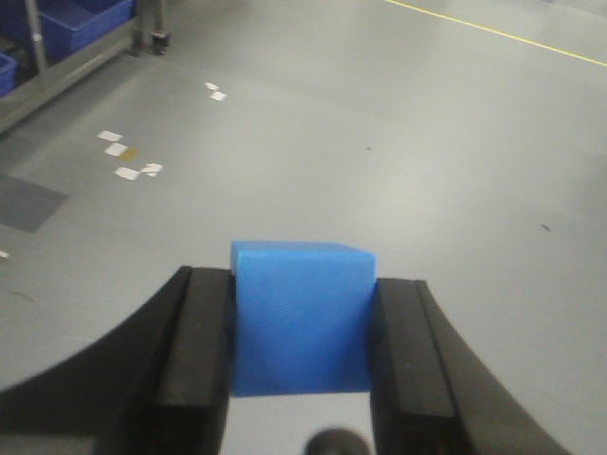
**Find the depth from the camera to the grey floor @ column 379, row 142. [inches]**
75.0 inches

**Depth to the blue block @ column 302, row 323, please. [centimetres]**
11.9 centimetres

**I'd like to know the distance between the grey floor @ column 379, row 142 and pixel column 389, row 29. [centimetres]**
134.3 centimetres

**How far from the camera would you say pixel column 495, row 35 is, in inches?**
127.6 inches

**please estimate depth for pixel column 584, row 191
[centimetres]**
194.2 centimetres

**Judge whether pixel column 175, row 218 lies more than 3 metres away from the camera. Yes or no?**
no

